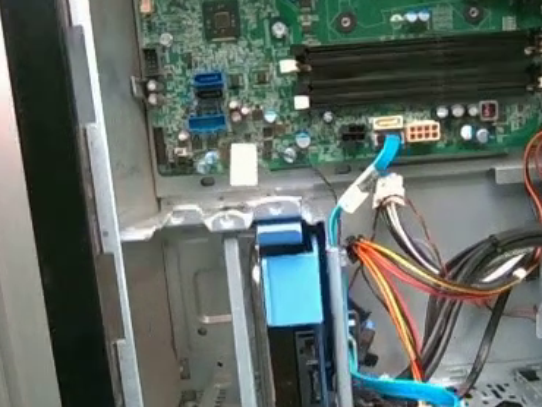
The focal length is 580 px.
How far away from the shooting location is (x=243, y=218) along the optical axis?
0.218m

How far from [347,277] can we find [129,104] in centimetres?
16.7

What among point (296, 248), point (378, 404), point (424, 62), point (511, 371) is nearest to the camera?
point (296, 248)

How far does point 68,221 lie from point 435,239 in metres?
0.246

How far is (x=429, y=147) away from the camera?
0.356 meters

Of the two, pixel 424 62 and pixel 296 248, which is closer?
pixel 296 248

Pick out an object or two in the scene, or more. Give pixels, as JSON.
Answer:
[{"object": "flat blue cable", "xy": [418, 391]}]

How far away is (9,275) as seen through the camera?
15.45 inches

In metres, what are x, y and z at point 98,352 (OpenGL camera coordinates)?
(-0.061, -0.053, -0.208)

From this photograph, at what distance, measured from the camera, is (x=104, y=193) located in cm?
21.1

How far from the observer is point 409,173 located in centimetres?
36.7

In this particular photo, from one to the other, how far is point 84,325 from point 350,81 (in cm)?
21.6

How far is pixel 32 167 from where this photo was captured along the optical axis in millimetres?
205

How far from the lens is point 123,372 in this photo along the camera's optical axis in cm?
21.5

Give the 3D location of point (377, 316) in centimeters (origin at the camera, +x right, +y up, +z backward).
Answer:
(7.0, -7.5, -37.3)

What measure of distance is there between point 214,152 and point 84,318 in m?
0.170

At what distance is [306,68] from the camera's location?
1.134 feet

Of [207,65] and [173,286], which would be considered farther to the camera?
[173,286]
